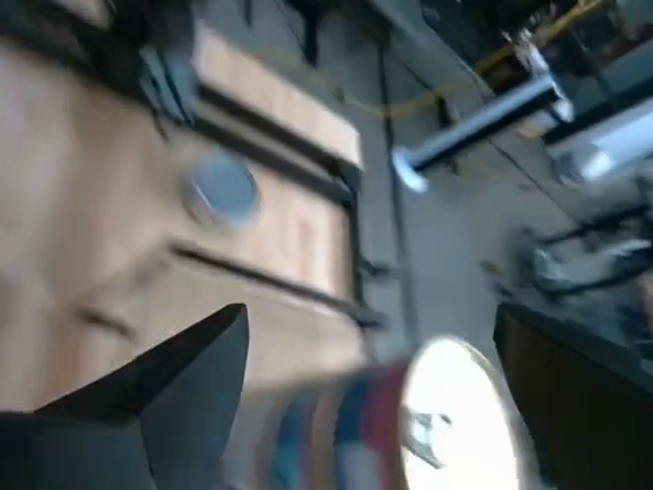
Question: quick q: the surface at (572,223) under 8 feet from the cam?
Answer: no

Question: what depth is the surface at (396,227) at
In feet, please.
Answer: 7.8 feet

Question: How far into the scene is the surface at (588,106), counting from the camera, in feet?
Answer: 12.3 feet

Question: Is the surface at (486,251) nearer to the camera than the surface at (45,301), or the other way round?
Answer: the surface at (45,301)

Question: Let me know the depth of the surface at (455,458). In feet, please.
Answer: 0.5 feet

Question: is the surface at (90,208) further away than 0.95 feet from cam
Answer: yes

Question: Taking depth into account, what's the distance between the surface at (588,106) and the surface at (486,251), in feet?
Answer: 6.1 feet

Question: Estimate the true distance between the surface at (396,227) and the surface at (455,458). In feet, please.
Answer: 7.3 feet

